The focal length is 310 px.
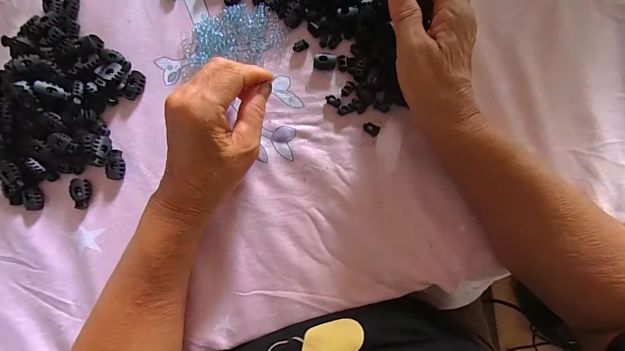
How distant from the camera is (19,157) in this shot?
289mm

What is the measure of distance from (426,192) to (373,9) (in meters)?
0.18

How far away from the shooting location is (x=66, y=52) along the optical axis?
0.30 metres

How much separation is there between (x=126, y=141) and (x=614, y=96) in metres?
0.47

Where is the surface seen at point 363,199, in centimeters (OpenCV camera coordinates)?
(4.9, 2.3, 29.5)

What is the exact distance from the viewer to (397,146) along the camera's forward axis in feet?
0.99

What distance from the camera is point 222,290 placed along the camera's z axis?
29.2cm

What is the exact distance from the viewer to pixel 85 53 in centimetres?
29.9

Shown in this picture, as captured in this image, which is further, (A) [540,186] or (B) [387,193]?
(B) [387,193]

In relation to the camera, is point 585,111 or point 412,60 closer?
point 412,60

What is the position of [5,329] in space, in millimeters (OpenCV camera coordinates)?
(-284, 142, 288)

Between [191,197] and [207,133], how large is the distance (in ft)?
0.17

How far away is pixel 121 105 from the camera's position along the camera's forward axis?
0.31 meters

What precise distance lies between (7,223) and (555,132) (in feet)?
1.74

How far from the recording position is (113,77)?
0.30m

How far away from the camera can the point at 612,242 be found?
0.755 ft

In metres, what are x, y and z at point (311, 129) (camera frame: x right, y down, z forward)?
(-0.001, -0.045, 0.306)

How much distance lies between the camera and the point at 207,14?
31.7 centimetres

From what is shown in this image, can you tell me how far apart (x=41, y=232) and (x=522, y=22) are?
51.4 cm

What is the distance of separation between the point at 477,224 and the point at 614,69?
20.5cm
